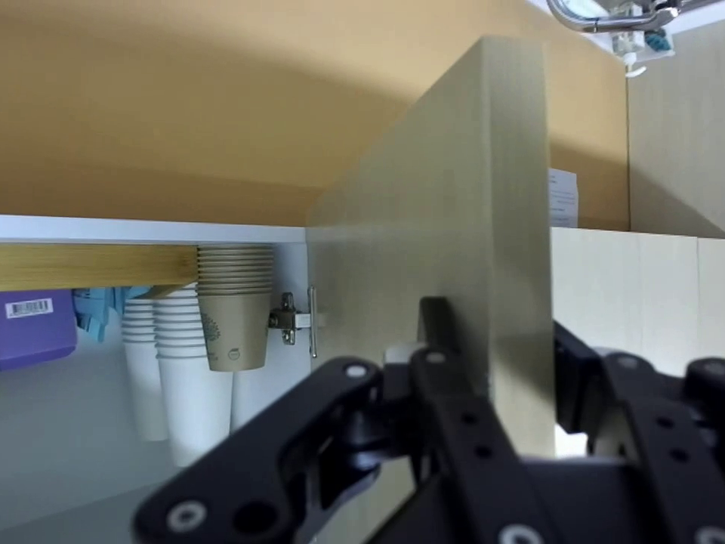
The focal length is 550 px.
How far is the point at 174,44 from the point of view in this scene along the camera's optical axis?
0.764m

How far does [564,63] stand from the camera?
1587 millimetres

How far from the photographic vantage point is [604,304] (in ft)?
3.322

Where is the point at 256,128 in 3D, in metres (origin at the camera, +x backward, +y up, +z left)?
(-0.853, 0.218, 0.161)

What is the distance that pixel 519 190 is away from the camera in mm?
138

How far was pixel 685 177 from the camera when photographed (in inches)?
72.39

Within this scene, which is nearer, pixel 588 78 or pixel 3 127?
pixel 3 127

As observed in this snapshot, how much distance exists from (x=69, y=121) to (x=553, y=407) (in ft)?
2.293

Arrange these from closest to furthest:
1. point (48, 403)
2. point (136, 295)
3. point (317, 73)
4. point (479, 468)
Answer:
1. point (479, 468)
2. point (136, 295)
3. point (48, 403)
4. point (317, 73)

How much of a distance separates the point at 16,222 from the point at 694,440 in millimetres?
403

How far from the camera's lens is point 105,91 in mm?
702

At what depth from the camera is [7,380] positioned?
23.56 inches

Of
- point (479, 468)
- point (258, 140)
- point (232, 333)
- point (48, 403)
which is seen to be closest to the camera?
point (479, 468)

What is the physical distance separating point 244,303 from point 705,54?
1917 mm

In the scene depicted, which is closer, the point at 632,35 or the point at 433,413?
the point at 433,413

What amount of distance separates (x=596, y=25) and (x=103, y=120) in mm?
1090

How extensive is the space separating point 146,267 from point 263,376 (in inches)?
7.18

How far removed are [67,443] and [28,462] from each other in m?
0.040

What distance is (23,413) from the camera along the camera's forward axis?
61.2 cm

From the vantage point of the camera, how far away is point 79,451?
2.137 ft

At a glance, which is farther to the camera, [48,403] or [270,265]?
[48,403]

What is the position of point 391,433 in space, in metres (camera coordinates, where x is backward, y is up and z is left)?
(-0.120, -0.035, -0.006)

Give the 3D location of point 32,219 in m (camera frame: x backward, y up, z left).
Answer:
(-0.379, 0.035, 0.219)
